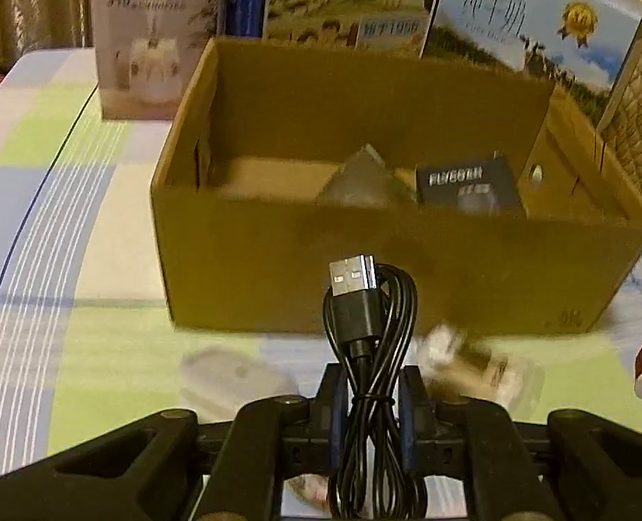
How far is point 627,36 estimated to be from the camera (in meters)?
0.491

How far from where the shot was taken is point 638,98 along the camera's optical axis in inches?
29.16

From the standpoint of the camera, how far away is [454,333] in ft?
1.172

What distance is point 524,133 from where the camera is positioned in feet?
1.604

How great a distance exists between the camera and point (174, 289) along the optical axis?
0.334 m

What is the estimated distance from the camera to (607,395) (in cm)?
35.6

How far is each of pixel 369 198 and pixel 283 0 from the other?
0.211 meters

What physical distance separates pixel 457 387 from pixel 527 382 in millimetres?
63

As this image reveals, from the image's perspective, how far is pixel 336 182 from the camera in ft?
1.416

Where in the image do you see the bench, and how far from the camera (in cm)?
(39, 198), 44.1 cm

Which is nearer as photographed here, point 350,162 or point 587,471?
point 587,471

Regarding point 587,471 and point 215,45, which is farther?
point 215,45

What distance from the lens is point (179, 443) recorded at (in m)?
0.087

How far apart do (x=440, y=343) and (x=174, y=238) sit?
19.0 centimetres

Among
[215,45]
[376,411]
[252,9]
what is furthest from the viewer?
[252,9]

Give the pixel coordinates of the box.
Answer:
(389, 254)

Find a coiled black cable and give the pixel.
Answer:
[373,345]

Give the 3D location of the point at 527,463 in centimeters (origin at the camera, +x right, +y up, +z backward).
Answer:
(3.2, -3.2, -7.3)

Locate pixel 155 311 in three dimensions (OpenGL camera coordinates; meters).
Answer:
(-0.124, -0.038, -0.375)

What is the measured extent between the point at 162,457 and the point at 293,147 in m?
0.448
